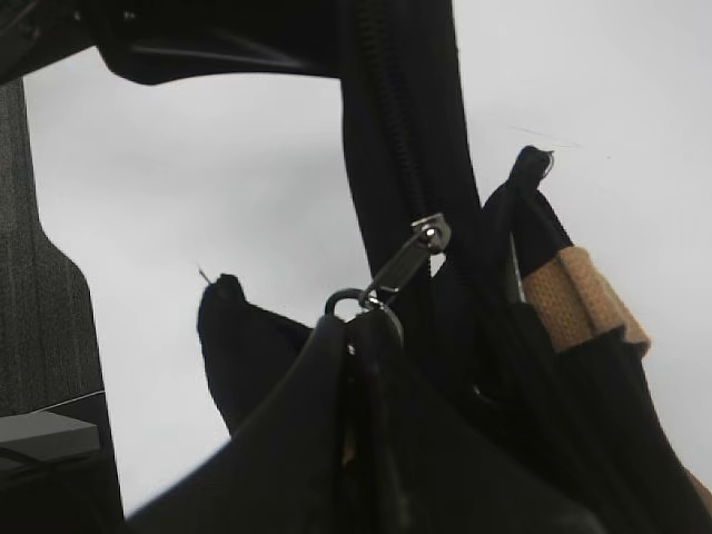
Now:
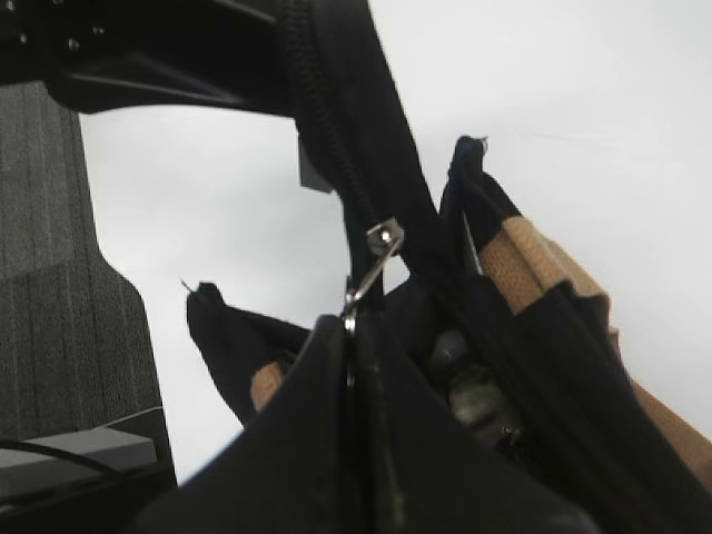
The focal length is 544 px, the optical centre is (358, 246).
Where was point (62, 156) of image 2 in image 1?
[8, 119]
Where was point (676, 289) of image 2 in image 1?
[661, 304]
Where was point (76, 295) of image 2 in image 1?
[18, 269]
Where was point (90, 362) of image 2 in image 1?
[31, 340]
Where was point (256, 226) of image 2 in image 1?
[227, 214]
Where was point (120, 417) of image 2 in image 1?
[61, 401]
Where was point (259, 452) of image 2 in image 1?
on the gripper
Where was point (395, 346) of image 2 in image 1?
on the gripper
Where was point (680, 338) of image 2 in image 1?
[663, 355]
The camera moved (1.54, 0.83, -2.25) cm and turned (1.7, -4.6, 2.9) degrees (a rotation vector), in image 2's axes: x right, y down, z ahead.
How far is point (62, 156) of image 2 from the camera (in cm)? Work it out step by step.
Same point in image 1: (8, 119)
Lens distortion: small
Corrected for the turn = (8, 119) rotated by (-1.7, 4.6, -2.9) degrees = (63, 157)
Parallax in x = 63 − 62 = 1 px, too small to triangulate
Depth by eye ≈ 158.8 cm
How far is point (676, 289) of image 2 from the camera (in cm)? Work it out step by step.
Same point in image 1: (661, 304)
Lens distortion: small
Corrected for the turn = (661, 304) rotated by (-1.7, 4.6, -2.9) degrees = (725, 306)
Parallax in x = 725 − 676 = 49 px
Pixels from centre = 725 − 358 = 367 px
Depth = (focal length × move right − pixels from centre × move ahead) / parallax = (544 × 1.54 − 367 × (-2.25)) / 49 = (837.76 − (-825.75)) / 49 = 1663.51 / 49 = 33.9 cm
